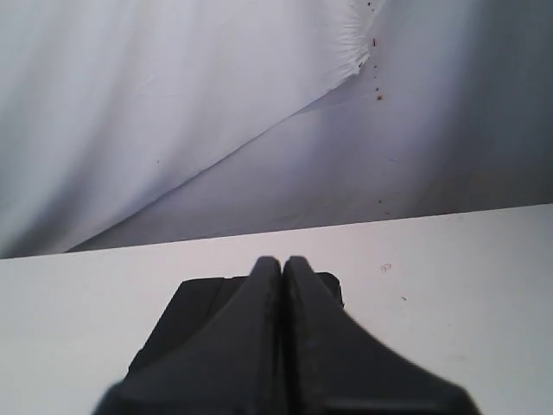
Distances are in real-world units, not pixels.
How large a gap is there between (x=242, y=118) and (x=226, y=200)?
224mm

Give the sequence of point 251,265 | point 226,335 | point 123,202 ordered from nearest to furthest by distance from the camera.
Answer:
point 226,335 → point 251,265 → point 123,202

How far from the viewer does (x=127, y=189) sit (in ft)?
3.439

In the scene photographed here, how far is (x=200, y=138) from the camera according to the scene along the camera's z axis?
0.967m

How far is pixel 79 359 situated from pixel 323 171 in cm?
62.2

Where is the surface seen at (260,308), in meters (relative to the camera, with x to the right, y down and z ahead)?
(-0.003, 0.024, 0.086)

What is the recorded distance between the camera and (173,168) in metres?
1.010

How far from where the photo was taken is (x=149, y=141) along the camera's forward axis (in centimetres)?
97.8

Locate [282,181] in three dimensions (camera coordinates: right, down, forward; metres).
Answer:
(0.014, -0.021, 1.012)

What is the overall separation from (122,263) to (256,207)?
37.6 centimetres

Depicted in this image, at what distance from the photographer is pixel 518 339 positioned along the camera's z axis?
469 mm

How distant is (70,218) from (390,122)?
0.825 meters

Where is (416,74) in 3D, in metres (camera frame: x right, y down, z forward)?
(0.285, -0.234, 0.873)

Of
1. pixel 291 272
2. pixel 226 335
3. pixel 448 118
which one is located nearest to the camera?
pixel 226 335

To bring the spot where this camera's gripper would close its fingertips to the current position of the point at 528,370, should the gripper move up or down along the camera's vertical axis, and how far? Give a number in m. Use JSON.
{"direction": "down", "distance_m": 0.149}

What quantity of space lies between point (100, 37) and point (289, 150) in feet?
1.494

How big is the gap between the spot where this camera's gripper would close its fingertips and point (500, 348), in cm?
44.1

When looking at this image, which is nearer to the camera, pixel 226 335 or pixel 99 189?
pixel 226 335

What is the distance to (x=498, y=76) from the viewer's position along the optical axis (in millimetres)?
861

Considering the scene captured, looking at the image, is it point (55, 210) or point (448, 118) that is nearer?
point (448, 118)

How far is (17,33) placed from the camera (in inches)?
34.60

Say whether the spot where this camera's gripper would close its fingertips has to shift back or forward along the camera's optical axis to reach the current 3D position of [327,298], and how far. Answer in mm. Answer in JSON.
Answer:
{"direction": "back", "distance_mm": 29}

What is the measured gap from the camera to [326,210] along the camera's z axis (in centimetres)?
104.1

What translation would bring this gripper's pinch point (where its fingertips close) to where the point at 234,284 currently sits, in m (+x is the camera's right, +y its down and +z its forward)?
(-0.056, 0.089, 0.436)

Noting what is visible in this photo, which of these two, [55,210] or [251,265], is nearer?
[251,265]

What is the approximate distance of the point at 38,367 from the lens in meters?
0.561

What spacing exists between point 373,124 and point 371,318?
1.651ft
